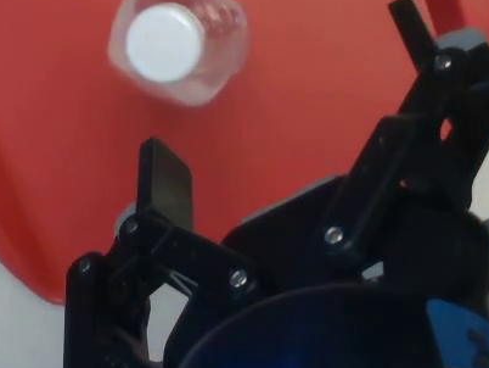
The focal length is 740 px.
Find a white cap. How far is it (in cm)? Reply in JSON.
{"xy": [166, 37], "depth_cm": 30.2}
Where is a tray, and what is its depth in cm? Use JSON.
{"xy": [35, 129], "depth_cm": 54.7}
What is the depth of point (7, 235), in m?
0.55
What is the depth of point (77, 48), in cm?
53.0
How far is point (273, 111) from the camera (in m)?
0.53
